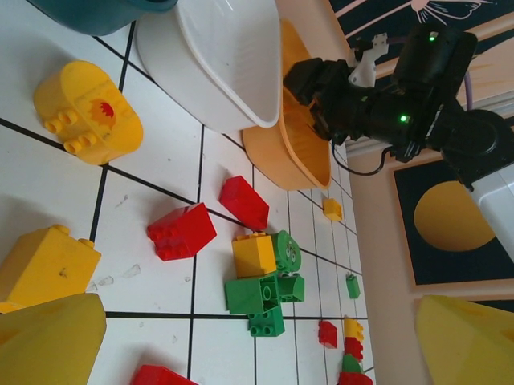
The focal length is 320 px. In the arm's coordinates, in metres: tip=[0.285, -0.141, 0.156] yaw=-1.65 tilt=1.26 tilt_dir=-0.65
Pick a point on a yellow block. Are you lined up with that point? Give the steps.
Yellow block: at (49, 266)
Going straight down, the gripper lands at: (14, 327)
Error right in the image ≈ -0.007 m (measured in the arm's xy plane; from this camera angle, the point appears right of the landing spot)
Error up in the image ≈ 0.026 m
Image right, in the arm's axes = (cos(yaw), sin(yaw)) = (cos(-1.65), sin(-1.65)) = (-0.079, -0.997)
Image up, in the arm's axes = (-sin(yaw), cos(yaw)) = (0.997, -0.079)
Move = error right × image right + error up × image up = -0.007 × (-0.079, -0.997) + 0.026 × (0.997, -0.079) = (0.026, 0.005) m
Target = tip + move = (0.285, -0.141) + (0.026, 0.005) = (0.311, -0.136) m
Distance to move = √(0.026² + 0.005²) = 0.026 m
Lined up (within 0.02 m)? 0.026 ≥ 0.02, so no
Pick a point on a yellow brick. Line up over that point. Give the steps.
Yellow brick: at (254, 254)
Going straight down, the gripper lands at: (14, 327)
Error right in the image ≈ 0.186 m
Error up in the image ≈ 0.081 m
Image right, in the arm's axes = (cos(yaw), sin(yaw)) = (cos(-1.65), sin(-1.65)) = (-0.079, -0.997)
Image up, in the arm's axes = (-sin(yaw), cos(yaw)) = (0.997, -0.079)
Move = error right × image right + error up × image up = 0.186 × (-0.079, -0.997) + 0.081 × (0.997, -0.079) = (0.066, -0.192) m
Target = tip + move = (0.285, -0.141) + (0.066, -0.192) = (0.351, -0.333) m
Distance to move = √(0.066² + (-0.192)²) = 0.203 m
Lined up before moving (within 0.02 m)? 0.203 ≥ 0.02, so no
